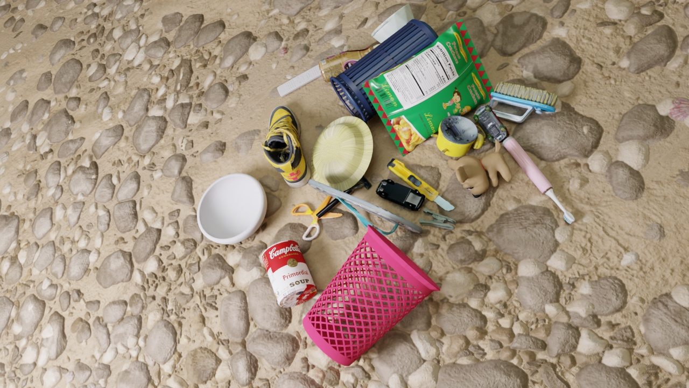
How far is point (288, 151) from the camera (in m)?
1.15
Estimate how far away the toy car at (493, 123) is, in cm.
107.5
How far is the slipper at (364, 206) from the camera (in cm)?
105.1
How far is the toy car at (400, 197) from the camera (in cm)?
108.4
